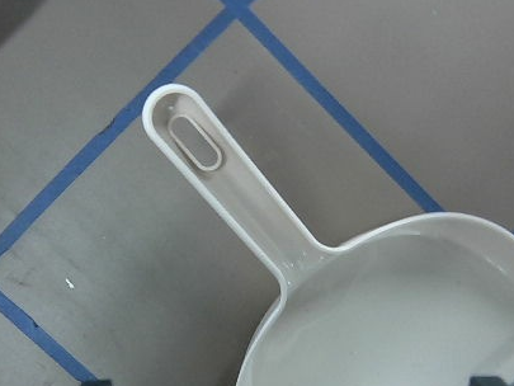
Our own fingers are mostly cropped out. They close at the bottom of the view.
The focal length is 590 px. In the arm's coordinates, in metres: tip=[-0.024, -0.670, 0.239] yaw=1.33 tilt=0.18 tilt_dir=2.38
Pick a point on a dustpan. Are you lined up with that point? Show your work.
Dustpan: at (390, 368)
Where the gripper would land: (242, 280)
Offset right in the image ≈ 0.096 m
Offset up in the image ≈ -0.061 m
Image right, in the arm's axes = (cos(yaw), sin(yaw)) = (cos(1.33), sin(1.33)) = (0.238, 0.971)
Image up, in the arm's axes = (-sin(yaw), cos(yaw)) = (-0.971, 0.238)
Move = offset right × image right + offset up × image up = 0.096 × (0.238, 0.971) + (-0.061) × (-0.971, 0.238) = (0.082, 0.079) m
New position = tip + move = (-0.024, -0.670) + (0.082, 0.079) = (0.058, -0.591) m
Distance to move = √(0.082² + 0.079²) = 0.114 m
Lined up (within 0.02 m)? 0.114 ≥ 0.02, so no
